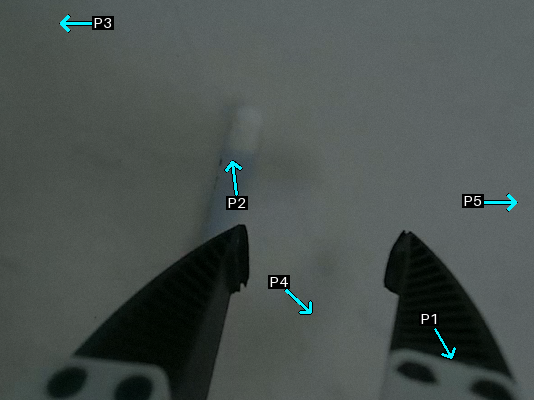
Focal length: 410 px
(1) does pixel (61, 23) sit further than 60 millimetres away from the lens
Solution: Yep
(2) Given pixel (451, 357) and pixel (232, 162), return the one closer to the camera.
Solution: Pixel (451, 357)
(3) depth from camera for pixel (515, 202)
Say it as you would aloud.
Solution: One hundred sixty-five millimetres
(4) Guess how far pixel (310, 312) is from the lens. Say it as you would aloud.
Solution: One hundred eighty-nine millimetres
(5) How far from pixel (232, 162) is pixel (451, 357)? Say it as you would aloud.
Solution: One hundred three millimetres
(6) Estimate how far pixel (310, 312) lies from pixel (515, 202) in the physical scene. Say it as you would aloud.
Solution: Ninety-six millimetres
